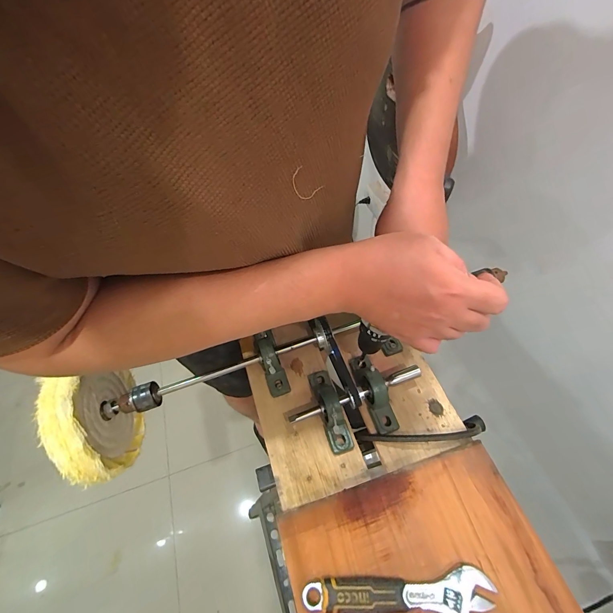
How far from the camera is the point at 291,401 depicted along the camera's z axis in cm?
50.6

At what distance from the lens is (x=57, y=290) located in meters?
0.220

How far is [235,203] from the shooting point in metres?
0.216

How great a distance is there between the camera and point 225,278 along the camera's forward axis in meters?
0.275

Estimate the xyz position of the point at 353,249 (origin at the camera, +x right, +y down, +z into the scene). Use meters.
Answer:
(0.041, -0.049, 0.274)

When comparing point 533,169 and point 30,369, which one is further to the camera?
point 533,169

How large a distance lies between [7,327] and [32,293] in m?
0.028

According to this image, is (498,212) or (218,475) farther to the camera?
(218,475)

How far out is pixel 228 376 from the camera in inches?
25.94

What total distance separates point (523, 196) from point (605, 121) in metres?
0.160

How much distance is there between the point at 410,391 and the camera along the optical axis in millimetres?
500

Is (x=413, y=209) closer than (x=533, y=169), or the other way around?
(x=413, y=209)

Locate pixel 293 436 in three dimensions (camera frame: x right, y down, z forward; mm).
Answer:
(-19, 197, 479)

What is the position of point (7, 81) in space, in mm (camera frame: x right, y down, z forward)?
(-118, -89, 124)

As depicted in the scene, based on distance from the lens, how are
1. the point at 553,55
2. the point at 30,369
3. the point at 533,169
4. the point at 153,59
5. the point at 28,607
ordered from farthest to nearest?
the point at 28,607
the point at 533,169
the point at 553,55
the point at 30,369
the point at 153,59

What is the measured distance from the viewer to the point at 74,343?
0.832 ft

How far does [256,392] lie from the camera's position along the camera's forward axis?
52.0 cm

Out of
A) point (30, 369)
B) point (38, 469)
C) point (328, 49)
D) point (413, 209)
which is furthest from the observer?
point (38, 469)

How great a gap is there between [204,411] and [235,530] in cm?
42.7

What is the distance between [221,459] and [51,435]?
35.21 inches

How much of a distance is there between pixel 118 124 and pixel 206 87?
0.164 feet

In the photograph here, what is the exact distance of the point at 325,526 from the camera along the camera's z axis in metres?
0.389

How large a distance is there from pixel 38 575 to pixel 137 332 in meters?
1.512
